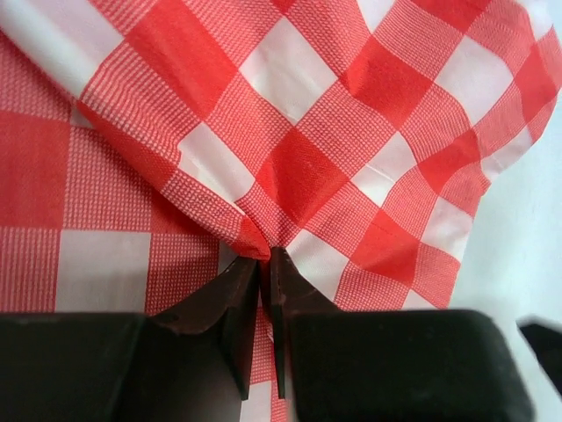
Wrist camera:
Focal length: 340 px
Find the difference in distance from the camera, the surface at x=445, y=203 versus the surface at x=49, y=216.
83 mm
Find the difference in distance from the camera, the surface at x=378, y=155 versus the surface at x=236, y=120.
29 mm
Find the difference in distance from the camera, the surface at x=356, y=54 versus the surface at x=254, y=296.
26 mm
What's the depth of the surface at x=261, y=354 in this frame?
141 mm
